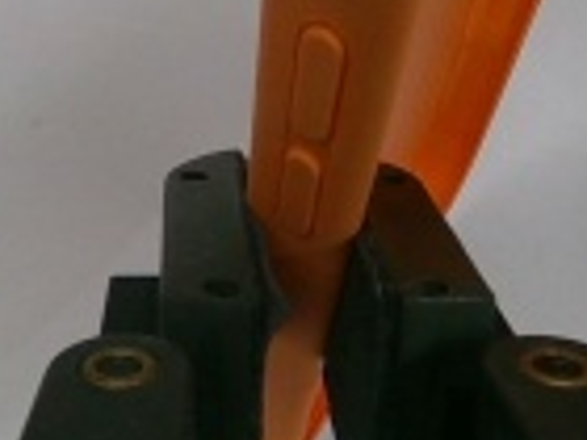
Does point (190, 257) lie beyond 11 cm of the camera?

No.

